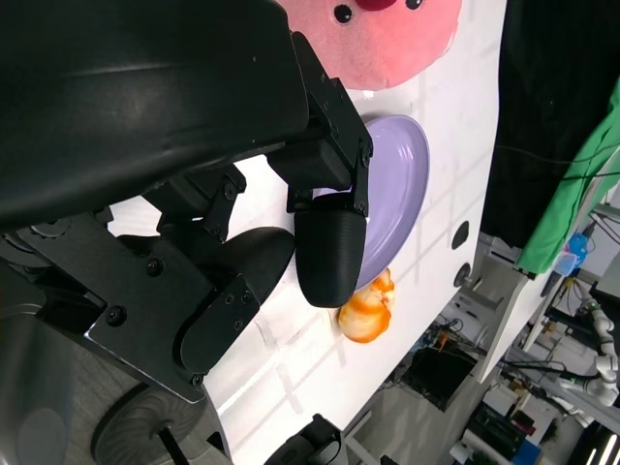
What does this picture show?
A black robot gripper is over a white table with a purple plate, a pink plush toy and an orange and white object, with a cluttered workspace in the background.

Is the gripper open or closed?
It looks partly open.

Can you measure pixel <432, 345> to the plate @ <397, 194> in centimeters?
249.7

camera to the plate @ <397, 194> distance pls
Use centimeters.
46.2

